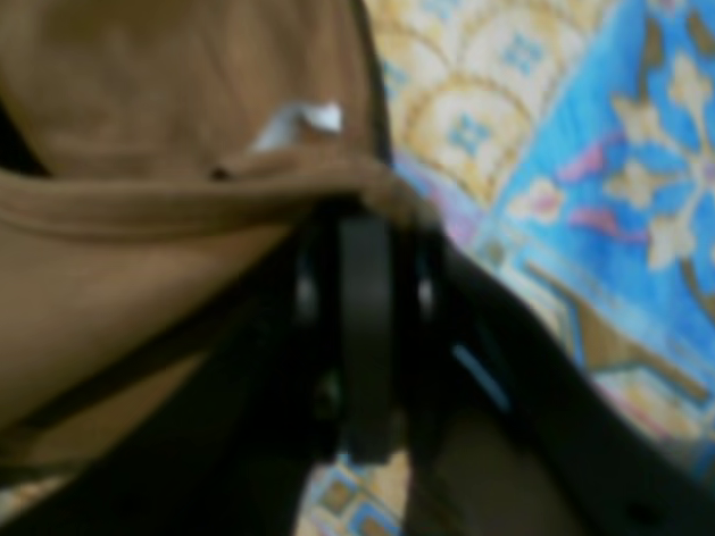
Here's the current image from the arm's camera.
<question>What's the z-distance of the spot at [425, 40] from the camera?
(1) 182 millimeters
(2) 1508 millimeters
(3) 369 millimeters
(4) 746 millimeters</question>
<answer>1</answer>
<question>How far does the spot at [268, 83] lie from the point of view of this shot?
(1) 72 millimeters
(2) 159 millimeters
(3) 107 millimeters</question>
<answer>2</answer>
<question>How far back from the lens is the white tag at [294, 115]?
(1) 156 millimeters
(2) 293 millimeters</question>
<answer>1</answer>
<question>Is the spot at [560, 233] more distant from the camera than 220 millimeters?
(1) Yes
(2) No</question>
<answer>2</answer>
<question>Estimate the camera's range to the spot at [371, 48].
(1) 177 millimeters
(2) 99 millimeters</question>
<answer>1</answer>
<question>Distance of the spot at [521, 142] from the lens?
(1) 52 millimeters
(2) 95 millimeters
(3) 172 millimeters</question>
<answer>3</answer>
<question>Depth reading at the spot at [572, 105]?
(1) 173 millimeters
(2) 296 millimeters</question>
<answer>1</answer>
